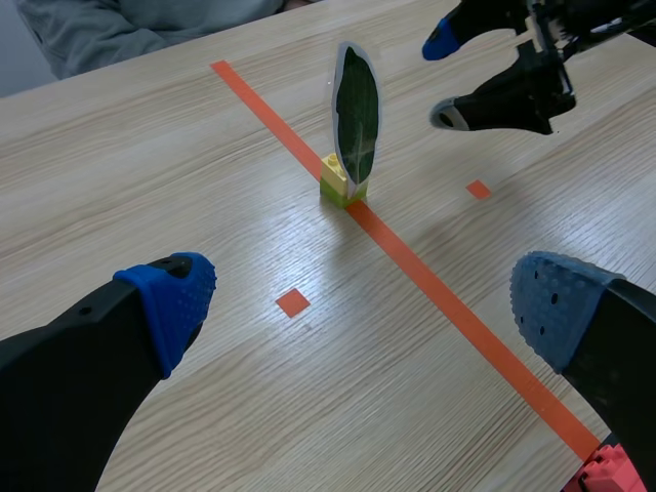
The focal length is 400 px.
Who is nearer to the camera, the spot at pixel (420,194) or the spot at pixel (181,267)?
It looks like the spot at pixel (181,267) is nearer.
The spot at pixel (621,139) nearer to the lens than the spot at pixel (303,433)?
No
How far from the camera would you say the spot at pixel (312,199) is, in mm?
About 376 mm from the camera.
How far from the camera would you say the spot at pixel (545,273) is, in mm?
It's 94 mm away.
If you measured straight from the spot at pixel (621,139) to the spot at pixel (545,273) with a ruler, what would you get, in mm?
I'd say 463 mm.
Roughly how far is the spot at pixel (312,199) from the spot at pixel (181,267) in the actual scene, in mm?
The distance is about 283 mm.
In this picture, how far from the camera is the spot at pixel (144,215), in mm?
The camera is 357 mm from the spot at pixel (144,215).
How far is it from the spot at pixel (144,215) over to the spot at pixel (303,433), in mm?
roughly 231 mm
